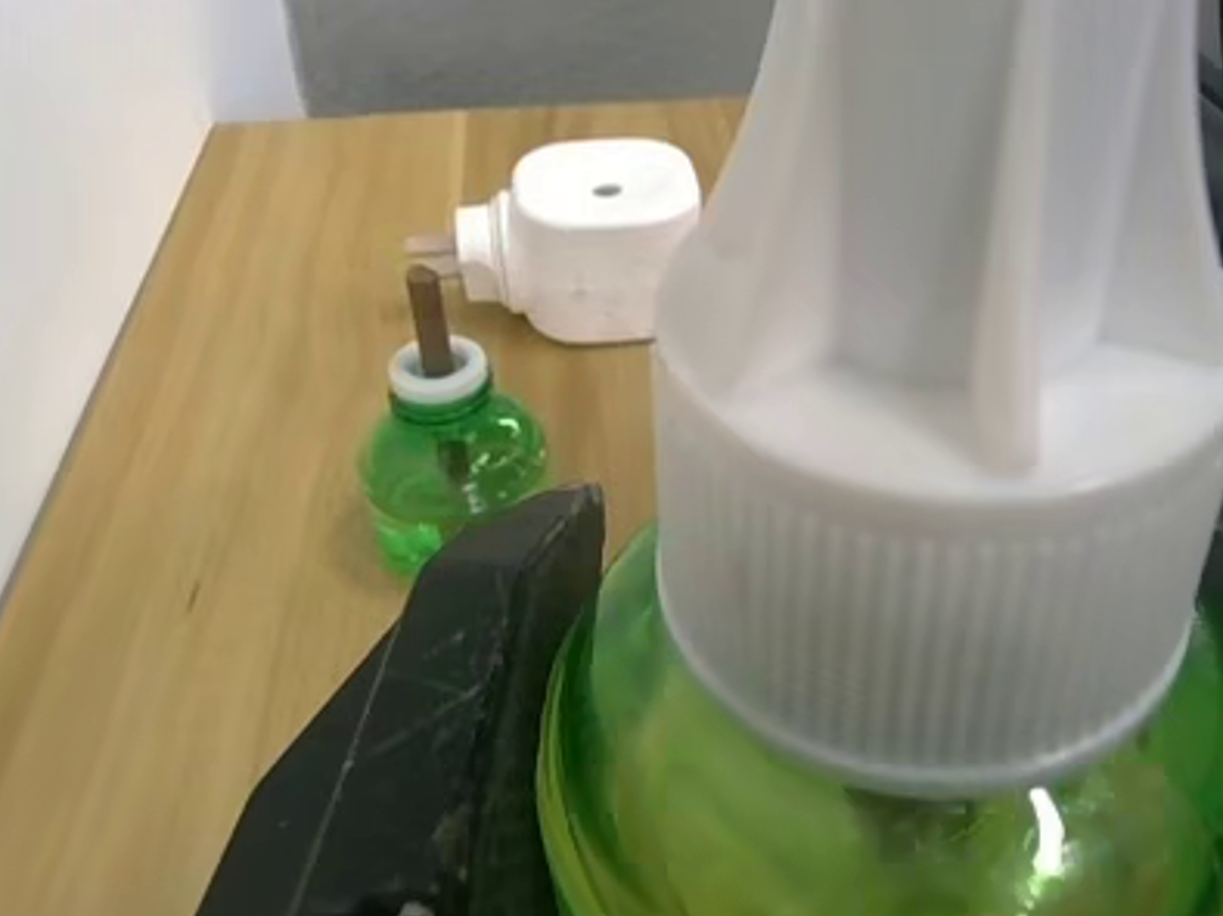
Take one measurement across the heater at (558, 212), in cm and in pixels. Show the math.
Physical size ≈ 5.9 cm
Opposite edges: (519, 312), (588, 139)
Size in the image = √((588 - 519)² + (312 - 139)²) = 186 px
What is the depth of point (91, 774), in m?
0.24
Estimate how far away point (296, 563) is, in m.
0.29
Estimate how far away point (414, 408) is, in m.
0.27
